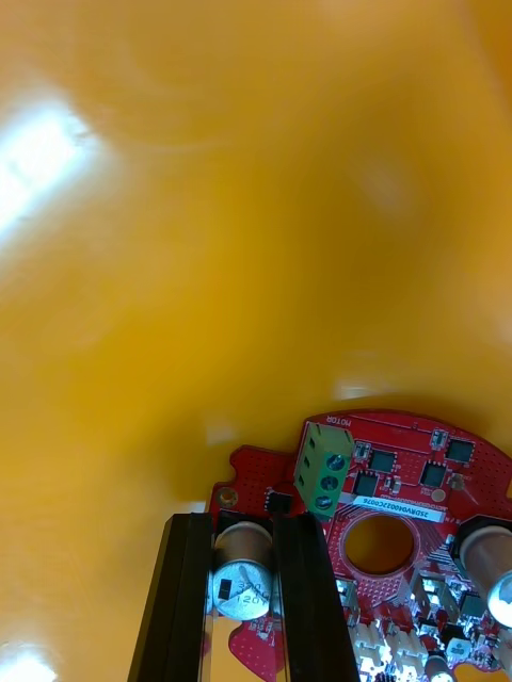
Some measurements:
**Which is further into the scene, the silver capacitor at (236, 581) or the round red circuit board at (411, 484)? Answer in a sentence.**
Comparing how far the silver capacitor at (236, 581) and the round red circuit board at (411, 484) are from the camera, the farther is the round red circuit board.

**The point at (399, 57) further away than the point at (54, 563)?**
no

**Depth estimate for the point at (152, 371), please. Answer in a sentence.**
The picture puts the point at (152, 371) at a depth of 11.1 cm.

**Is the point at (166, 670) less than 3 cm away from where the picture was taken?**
no

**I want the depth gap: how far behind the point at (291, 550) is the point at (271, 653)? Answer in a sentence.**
The offset in depth of the point at (271, 653) relative to the point at (291, 550) is 2.9 cm.

